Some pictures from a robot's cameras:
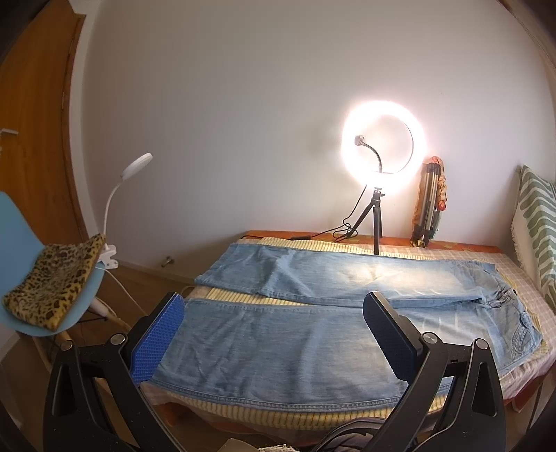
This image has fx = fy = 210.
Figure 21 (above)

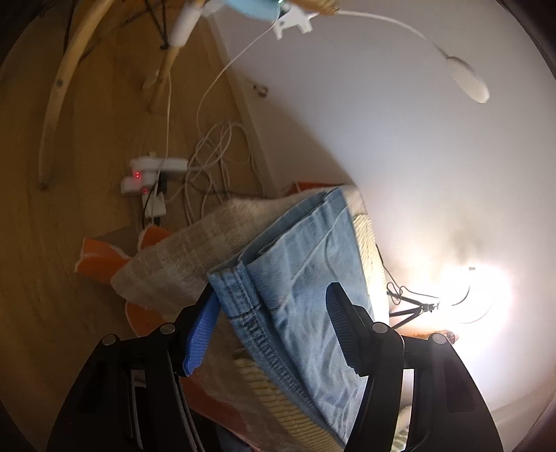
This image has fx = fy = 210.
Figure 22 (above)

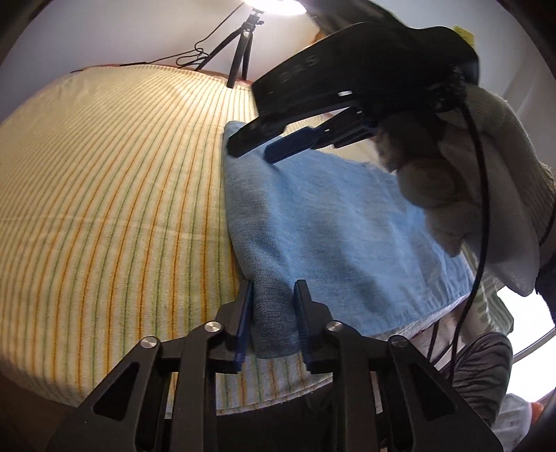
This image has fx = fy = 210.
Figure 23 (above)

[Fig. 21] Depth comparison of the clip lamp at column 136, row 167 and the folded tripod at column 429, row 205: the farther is the folded tripod.
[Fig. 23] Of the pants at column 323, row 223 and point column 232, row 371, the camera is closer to point column 232, row 371.
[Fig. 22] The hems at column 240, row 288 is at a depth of 10.3 centimetres.
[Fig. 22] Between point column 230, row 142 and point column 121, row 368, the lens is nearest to point column 121, row 368.
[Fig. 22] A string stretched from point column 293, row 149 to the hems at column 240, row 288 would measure 72.4 centimetres.
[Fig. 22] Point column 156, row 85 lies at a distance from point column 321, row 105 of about 53.2 centimetres.
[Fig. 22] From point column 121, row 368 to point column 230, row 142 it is 73.1 centimetres.
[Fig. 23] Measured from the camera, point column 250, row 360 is 10.1 centimetres away.
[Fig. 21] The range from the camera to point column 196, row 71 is 59.9 centimetres.
